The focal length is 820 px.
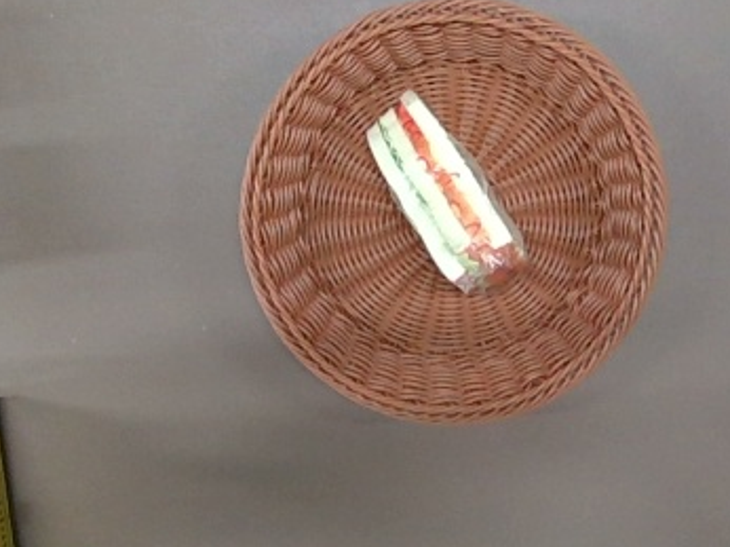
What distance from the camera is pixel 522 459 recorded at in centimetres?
64.5

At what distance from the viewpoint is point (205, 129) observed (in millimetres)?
620

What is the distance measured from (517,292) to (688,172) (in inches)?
6.13

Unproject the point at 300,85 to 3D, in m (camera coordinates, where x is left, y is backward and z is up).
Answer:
(0.042, -0.555, 0.125)

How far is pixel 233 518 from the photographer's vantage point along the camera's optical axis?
0.67 m

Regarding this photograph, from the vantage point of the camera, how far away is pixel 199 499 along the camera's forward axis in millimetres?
669

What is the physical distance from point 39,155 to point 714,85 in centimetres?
50.4

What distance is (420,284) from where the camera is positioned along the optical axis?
2.024ft

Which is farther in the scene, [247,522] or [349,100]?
[247,522]

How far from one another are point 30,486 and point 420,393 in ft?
1.10

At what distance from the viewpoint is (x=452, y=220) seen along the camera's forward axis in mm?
510

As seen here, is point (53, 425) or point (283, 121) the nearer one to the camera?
point (283, 121)

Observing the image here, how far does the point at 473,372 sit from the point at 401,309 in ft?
0.24

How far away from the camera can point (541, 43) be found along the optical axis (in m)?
0.54

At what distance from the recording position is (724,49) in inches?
23.03

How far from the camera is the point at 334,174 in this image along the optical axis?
1.999 feet

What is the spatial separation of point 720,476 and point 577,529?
12.3 centimetres

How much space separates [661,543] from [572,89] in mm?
372

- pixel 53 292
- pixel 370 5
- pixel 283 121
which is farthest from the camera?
pixel 53 292

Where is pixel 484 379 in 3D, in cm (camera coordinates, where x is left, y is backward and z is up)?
(-8.9, -60.4, -7.9)

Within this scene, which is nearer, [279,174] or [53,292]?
[279,174]

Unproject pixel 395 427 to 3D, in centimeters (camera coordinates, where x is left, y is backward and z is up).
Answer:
(-2.5, -64.8, -12.3)

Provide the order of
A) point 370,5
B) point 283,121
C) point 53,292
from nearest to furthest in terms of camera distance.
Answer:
1. point 283,121
2. point 370,5
3. point 53,292
